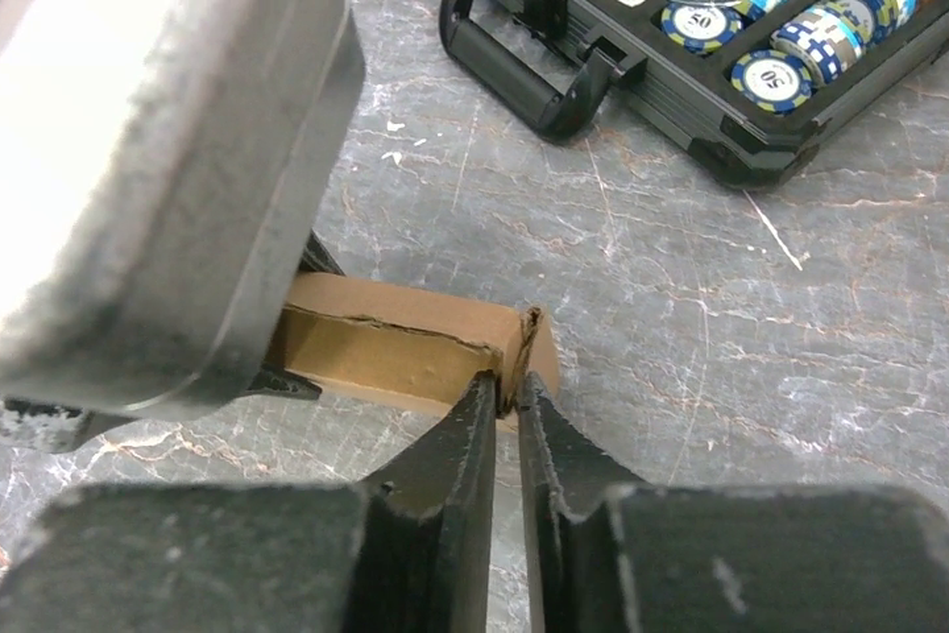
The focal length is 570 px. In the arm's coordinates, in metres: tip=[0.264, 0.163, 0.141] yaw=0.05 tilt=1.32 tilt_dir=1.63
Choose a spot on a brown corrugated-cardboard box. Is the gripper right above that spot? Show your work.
Brown corrugated-cardboard box: pixel (393, 343)
Spot straight below the gripper: (506, 382)
Error right in the image ≈ -0.030 m
Error up in the image ≈ 0.012 m
Image right, in the arm's axes = (cos(yaw), sin(yaw)) = (cos(0.05), sin(0.05)) = (0.999, 0.050)
Image up, in the arm's axes = (-sin(yaw), cos(yaw)) = (-0.050, 0.999)
Move = error right × image right + error up × image up = -0.030 × (0.999, 0.050) + 0.012 × (-0.050, 0.999) = (-0.031, 0.010) m
Target = tip + move = (0.264, 0.163) + (-0.031, 0.010) = (0.233, 0.173) m
Distance to move = √((-0.031)² + 0.010²) = 0.033 m
Lined up (within 0.02 m)? 0.033 ≥ 0.02, so no
